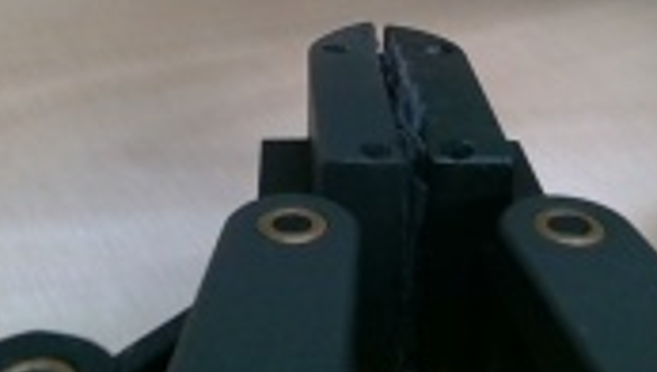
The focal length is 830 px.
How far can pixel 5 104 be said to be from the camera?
5.04 inches

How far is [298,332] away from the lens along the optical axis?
0.204 ft

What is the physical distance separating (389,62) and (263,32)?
49mm

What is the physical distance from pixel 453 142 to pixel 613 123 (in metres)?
0.08

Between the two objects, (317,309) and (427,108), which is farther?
(427,108)

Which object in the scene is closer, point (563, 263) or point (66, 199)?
point (563, 263)

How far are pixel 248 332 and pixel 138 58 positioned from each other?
85 millimetres

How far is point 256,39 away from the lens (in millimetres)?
142

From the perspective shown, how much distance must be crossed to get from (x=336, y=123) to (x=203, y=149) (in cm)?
5.0

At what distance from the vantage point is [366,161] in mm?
79

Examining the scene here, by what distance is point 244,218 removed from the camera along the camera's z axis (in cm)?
7.5

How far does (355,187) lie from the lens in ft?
0.27

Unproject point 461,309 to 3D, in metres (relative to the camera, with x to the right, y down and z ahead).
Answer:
(0.013, 0.012, 0.086)

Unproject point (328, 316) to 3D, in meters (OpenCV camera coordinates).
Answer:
(0.000, 0.010, 0.064)

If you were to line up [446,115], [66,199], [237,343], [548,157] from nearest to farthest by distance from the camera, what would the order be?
1. [237,343]
2. [446,115]
3. [66,199]
4. [548,157]

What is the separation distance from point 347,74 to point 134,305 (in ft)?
0.16

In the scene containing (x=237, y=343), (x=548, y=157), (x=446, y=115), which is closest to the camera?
(x=237, y=343)

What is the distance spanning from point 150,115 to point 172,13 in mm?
21

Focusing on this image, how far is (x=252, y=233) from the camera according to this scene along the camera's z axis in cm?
7.4

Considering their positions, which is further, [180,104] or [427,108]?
[180,104]

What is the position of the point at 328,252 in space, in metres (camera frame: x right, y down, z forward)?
(0.000, 0.005, 0.071)

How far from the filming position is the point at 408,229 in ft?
0.27

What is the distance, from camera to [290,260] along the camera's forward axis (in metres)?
0.07
